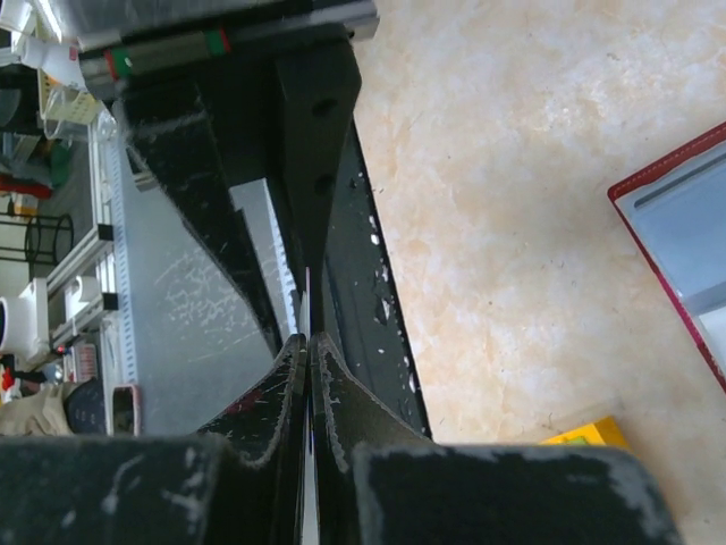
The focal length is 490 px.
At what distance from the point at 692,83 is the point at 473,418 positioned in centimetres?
24.8

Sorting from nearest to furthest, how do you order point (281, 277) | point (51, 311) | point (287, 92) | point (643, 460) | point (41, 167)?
1. point (287, 92)
2. point (643, 460)
3. point (281, 277)
4. point (51, 311)
5. point (41, 167)

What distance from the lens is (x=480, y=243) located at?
1.211 ft

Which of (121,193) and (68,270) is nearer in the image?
(121,193)

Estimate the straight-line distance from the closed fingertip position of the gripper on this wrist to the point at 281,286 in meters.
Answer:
0.353

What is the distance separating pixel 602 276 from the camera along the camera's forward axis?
0.314 m

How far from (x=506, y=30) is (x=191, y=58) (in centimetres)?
31.8

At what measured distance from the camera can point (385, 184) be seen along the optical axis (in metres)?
0.431

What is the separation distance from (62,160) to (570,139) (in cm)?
363.6

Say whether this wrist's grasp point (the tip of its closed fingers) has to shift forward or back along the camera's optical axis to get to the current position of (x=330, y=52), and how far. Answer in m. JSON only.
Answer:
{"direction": "back", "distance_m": 0.021}

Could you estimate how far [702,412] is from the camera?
277mm

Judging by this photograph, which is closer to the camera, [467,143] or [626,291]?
[626,291]

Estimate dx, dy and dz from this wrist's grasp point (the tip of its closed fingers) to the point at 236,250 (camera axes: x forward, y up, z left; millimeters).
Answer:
(13, 29, 26)

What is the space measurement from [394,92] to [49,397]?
89.4cm

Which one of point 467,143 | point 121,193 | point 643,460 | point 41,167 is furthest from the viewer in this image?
point 41,167

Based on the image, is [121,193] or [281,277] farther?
[121,193]

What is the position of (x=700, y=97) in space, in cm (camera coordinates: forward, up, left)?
(28.9, 9.8, -18.8)

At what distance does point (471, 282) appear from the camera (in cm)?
37.2

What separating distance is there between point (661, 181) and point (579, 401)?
0.457 ft

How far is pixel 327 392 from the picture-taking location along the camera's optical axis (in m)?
0.097

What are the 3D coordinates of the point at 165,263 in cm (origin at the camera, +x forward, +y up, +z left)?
(65.8, 1.2, 27.4)

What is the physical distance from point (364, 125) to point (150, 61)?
354 millimetres

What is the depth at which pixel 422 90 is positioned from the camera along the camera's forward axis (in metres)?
0.412

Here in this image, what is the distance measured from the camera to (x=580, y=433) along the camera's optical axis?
285 mm

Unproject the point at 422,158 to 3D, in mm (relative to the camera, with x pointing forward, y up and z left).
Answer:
(409, 94, -48)

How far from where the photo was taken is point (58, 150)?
10.468ft

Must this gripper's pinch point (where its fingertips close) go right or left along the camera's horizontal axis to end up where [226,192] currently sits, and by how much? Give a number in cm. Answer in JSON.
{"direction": "left", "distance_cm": 2.5}
